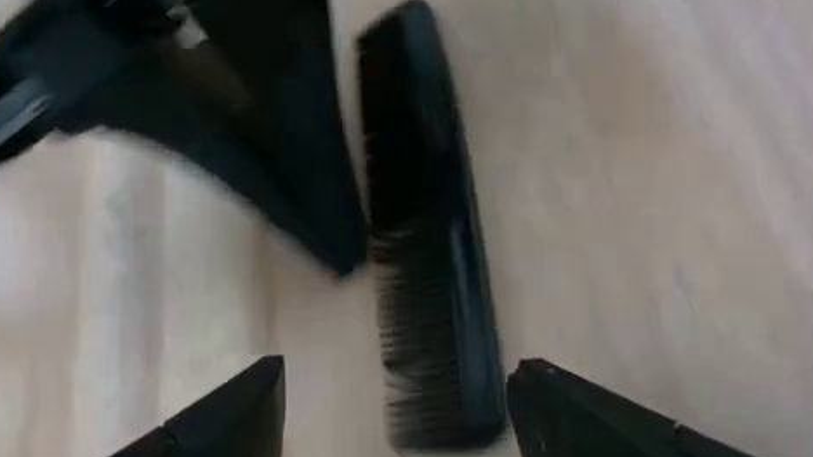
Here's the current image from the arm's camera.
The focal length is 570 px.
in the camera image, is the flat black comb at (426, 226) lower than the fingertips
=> No.
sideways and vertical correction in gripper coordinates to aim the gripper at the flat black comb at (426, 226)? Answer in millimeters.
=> Move 10 mm to the right and 20 mm up.
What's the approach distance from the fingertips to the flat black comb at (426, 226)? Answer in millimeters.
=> About 38 mm, forward only.
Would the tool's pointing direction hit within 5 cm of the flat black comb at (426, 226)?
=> Yes.
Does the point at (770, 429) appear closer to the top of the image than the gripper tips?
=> No.
